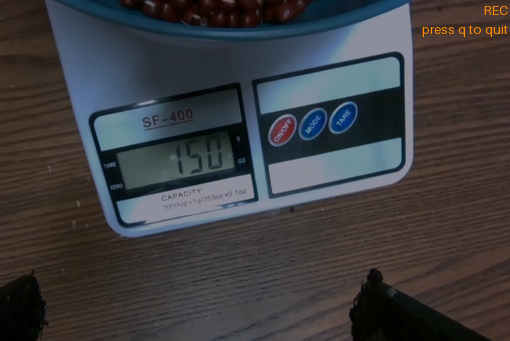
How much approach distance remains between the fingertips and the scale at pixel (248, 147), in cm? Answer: 7.4 cm.
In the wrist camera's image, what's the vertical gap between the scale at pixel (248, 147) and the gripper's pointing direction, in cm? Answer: 1.7 cm up.
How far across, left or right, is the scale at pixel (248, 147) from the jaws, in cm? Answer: 2.0 cm to the right.
